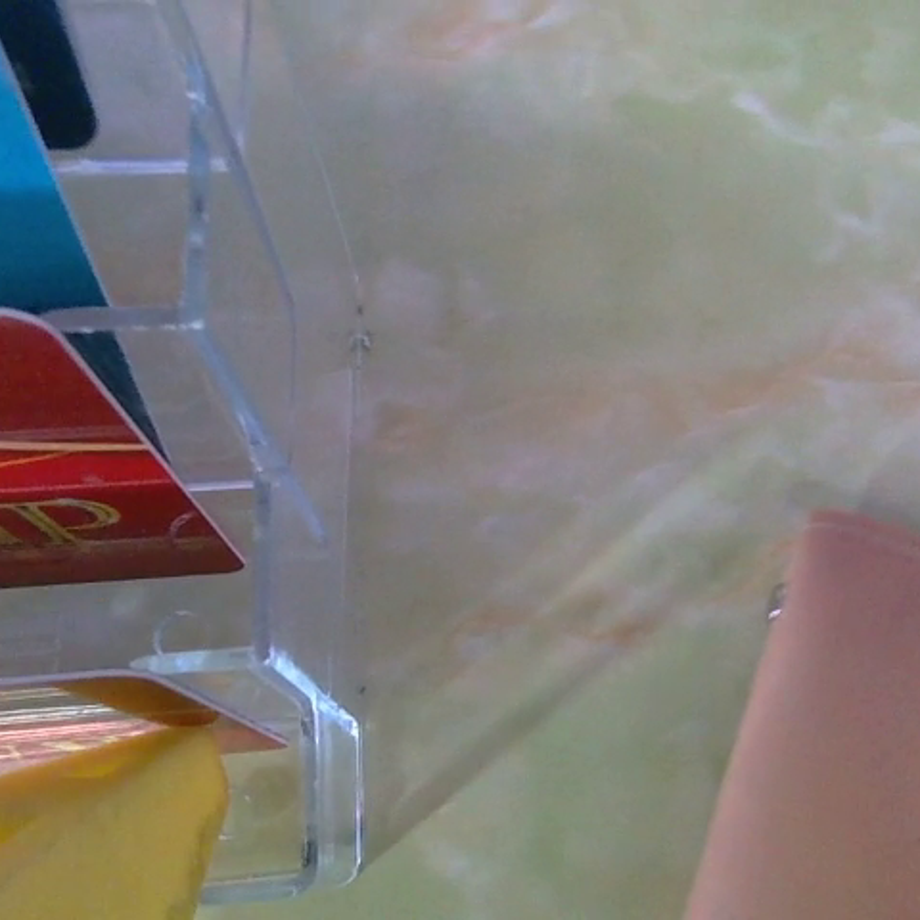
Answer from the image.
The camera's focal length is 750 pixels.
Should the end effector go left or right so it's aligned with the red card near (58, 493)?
Left, that's it.
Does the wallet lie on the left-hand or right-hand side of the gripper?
I'd say right.
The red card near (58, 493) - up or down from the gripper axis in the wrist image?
Up from the camera's view.
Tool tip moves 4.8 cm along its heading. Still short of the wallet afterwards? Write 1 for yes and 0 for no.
0
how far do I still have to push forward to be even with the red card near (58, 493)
0.9 cm.
